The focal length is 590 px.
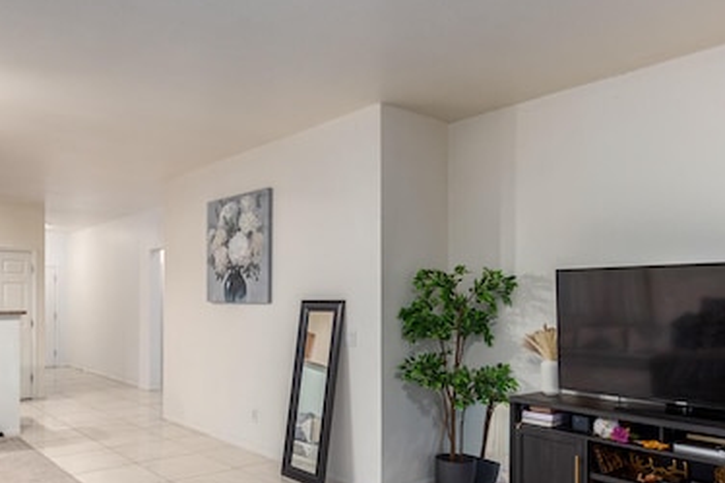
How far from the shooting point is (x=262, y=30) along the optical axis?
309cm

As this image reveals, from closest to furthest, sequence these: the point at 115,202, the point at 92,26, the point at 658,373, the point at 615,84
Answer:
the point at 92,26
the point at 658,373
the point at 615,84
the point at 115,202

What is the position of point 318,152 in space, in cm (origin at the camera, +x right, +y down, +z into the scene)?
(-37, -69, 471)

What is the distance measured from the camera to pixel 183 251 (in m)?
6.06

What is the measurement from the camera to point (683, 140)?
3775 millimetres

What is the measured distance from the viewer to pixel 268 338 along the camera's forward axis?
501cm

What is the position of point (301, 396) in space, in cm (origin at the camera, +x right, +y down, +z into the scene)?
(-49, 123, 453)

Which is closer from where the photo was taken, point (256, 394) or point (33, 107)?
point (33, 107)

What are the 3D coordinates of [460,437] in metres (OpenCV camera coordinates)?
(0.74, 1.54, 4.66)

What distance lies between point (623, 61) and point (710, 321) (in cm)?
155

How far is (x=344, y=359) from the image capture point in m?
4.36

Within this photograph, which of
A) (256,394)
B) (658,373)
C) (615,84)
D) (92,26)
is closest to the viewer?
(92,26)

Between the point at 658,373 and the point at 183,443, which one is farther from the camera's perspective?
the point at 183,443

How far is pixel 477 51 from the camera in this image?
11.6 feet

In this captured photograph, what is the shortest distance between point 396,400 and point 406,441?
327 millimetres

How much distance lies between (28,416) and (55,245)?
17.3 ft

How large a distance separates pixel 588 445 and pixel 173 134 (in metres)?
3.71

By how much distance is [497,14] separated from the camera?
3126 mm

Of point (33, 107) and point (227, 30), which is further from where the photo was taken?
point (33, 107)

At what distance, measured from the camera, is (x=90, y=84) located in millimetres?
3634

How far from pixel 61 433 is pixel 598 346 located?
4.93 metres

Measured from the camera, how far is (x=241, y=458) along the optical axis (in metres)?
4.81

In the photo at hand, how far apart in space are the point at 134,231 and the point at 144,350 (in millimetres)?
1849
